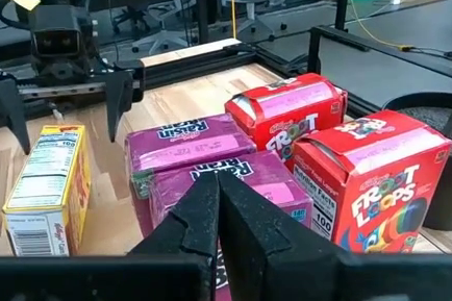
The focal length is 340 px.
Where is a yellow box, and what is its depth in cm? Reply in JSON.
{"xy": [48, 212], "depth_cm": 23.4}
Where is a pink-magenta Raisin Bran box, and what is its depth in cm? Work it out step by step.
Pixel: (175, 146)
Edges: (132, 189), (228, 114)
Span in pixels = √((228 - 132)² + (189 - 114)²) = 122 px
True span ≈ 7.5 cm
Distance = focal length · true span / span in pixels = 340 · 7.5 / 122 = 20.9 cm
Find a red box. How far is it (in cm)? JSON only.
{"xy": [370, 162], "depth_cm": 16.7}
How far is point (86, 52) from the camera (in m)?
0.378
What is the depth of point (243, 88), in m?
0.639
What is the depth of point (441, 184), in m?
0.286
